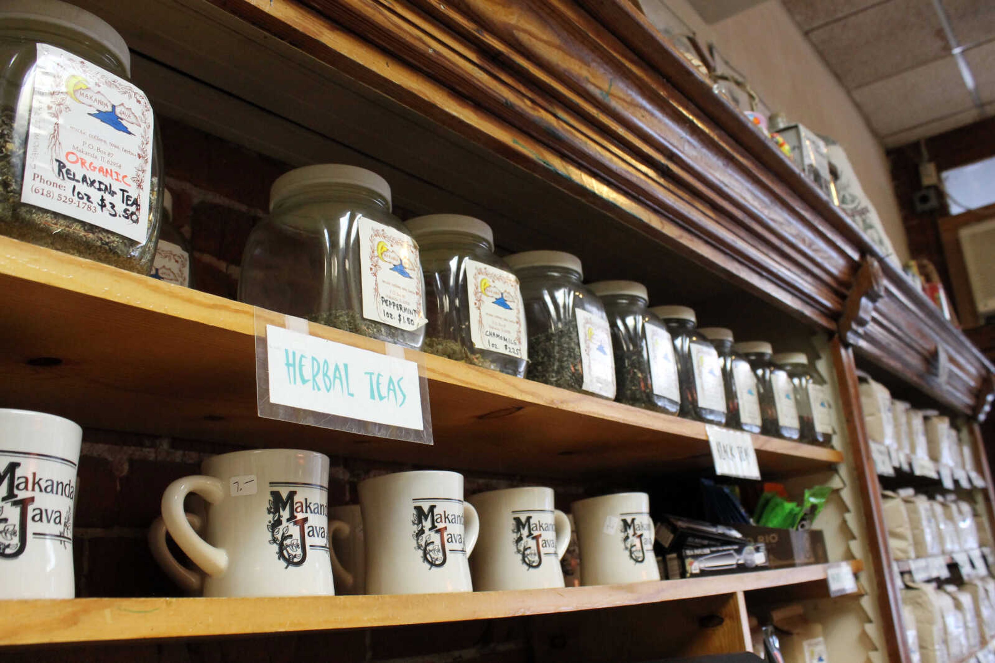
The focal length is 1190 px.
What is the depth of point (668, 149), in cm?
117.5
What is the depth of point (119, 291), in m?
0.676
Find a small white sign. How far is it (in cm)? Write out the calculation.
Location: (341, 381)
Edges: (268, 357), (421, 405)
Size in pixels = √((421 − 268)² + (405 − 357)²) = 160 px
Actual size ≈ 10.4 cm
Distance from the camera = focal length × actual size ÷ size in pixels = 1190 × 10.4 ÷ 160 = 77.3 cm
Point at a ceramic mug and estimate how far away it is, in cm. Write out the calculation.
Location: (253, 525)
Edges: (151, 545), (344, 523)
Size in pixels = √((344 − 151)² + (545 − 523)²) = 194 px
Actual size ≈ 12.9 cm
Distance from the camera = focal length × actual size ÷ size in pixels = 1190 × 12.9 ÷ 194 = 79.1 cm
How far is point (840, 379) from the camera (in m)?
1.616
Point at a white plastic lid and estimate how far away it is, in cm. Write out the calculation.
Location: (327, 177)
Edges: (273, 183), (386, 180)
Size in pixels = √((386 − 273)² + (183 − 180)²) = 113 px
Actual size ≈ 8.7 cm
Distance from the camera = focal length × actual size ÷ size in pixels = 1190 × 8.7 ÷ 113 = 91.6 cm
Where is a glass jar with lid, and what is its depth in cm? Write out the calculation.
Location: (336, 255)
Edges: (271, 202), (424, 327)
Size in pixels = √((424 − 271)² + (327 − 202)²) = 198 px
Actual size ≈ 14.6 cm
Distance from the camera = focal length × actual size ÷ size in pixels = 1190 × 14.6 ÷ 198 = 87.7 cm
